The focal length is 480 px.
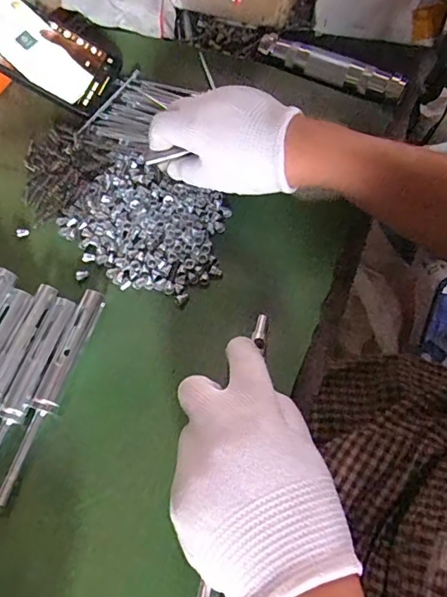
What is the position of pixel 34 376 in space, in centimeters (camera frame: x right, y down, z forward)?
(-13.0, 5.2, 33.7)

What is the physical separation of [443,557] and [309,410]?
0.569 ft

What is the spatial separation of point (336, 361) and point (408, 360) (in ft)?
0.236

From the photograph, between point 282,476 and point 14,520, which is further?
point 14,520

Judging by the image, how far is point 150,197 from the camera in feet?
1.268

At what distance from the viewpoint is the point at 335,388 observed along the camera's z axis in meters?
0.473

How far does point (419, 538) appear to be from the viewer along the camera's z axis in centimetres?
37.5

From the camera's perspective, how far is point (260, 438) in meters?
0.255

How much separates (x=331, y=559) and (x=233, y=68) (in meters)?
0.395

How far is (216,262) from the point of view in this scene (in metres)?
0.371

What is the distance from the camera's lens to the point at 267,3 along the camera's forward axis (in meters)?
0.431

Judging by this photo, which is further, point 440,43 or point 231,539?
point 440,43

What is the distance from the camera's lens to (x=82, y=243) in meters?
0.383

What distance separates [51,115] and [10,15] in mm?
93

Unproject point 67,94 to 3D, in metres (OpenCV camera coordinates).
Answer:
(-0.142, -0.186, 0.415)

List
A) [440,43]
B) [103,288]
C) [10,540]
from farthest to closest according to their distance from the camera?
[440,43]
[103,288]
[10,540]

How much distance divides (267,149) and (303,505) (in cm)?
21.3

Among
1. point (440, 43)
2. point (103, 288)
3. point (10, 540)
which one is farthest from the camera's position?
point (440, 43)

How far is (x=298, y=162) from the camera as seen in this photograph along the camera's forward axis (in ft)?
1.041

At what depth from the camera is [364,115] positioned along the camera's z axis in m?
0.427

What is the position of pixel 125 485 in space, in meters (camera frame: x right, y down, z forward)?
(-0.062, 0.116, 0.319)

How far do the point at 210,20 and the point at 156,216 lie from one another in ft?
0.773

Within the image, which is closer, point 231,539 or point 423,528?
point 231,539
